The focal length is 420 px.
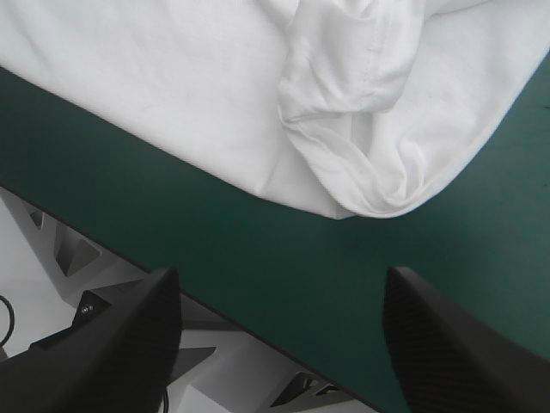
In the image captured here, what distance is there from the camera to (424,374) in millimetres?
94

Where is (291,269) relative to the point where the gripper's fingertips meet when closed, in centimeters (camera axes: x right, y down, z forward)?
(0.9, 1.8, 13.2)

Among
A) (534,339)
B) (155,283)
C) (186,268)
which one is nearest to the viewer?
(155,283)

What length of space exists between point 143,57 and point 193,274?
0.143 metres

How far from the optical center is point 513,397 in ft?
0.203

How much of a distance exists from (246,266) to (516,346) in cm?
19.6

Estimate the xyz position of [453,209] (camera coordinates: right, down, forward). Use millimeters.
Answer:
(94, 12, 223)

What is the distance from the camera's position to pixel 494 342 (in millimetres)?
81

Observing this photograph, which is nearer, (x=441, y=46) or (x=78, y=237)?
(x=441, y=46)

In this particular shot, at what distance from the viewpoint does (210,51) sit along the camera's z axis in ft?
0.853

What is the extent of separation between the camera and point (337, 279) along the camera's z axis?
24.6 centimetres

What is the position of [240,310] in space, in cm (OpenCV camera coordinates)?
(-2.1, 7.8, 26.7)

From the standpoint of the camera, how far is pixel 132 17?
0.274 metres

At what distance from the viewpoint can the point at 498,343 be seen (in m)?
0.080

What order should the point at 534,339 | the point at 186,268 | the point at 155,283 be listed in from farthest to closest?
the point at 186,268 → the point at 534,339 → the point at 155,283

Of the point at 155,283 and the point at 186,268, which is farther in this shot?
the point at 186,268

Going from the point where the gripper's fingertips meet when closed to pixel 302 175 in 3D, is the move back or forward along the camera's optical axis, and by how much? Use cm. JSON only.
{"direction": "forward", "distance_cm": 12.3}

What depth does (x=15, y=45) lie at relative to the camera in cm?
29.7

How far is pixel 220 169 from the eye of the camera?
10.22 inches

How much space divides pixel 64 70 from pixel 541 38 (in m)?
0.281

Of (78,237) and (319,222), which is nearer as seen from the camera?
(319,222)

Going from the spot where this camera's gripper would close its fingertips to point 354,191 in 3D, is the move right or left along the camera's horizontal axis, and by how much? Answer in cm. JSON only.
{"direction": "right", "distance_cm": 4.0}

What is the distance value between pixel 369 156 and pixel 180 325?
5.65 inches

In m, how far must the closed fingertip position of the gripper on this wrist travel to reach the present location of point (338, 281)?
0.131

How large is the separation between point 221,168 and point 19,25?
7.03 inches

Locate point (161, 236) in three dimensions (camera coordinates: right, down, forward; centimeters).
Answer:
(-7.5, 3.3, 28.4)

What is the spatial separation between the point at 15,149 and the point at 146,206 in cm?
12.2
